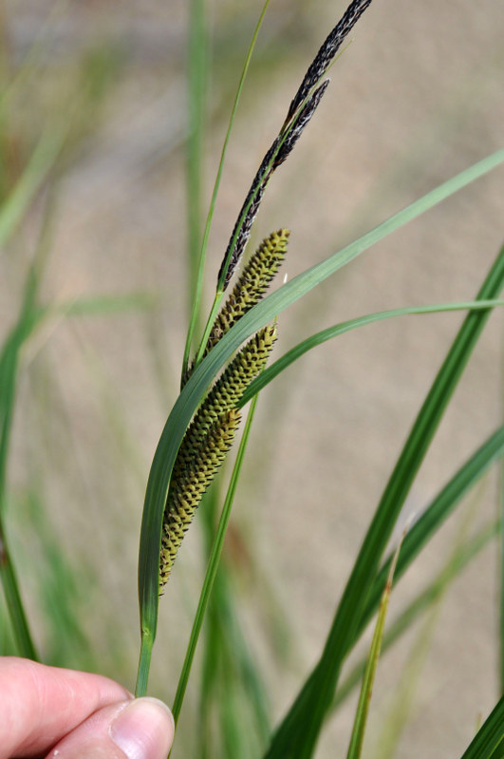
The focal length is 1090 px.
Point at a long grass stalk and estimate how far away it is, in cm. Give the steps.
Pixel: (212, 564)
Edges: (175, 721), (254, 399)
Apparent size = sqrt((254 - 175)^2 + (721 - 399)^2) = 332 px
True size: about 6.1 cm
Depth = focal length * true size / apparent size = 1090 * 6.1 / 332 = 20.0 cm
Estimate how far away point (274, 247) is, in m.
0.181
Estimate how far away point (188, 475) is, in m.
0.185
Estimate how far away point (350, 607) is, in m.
0.225
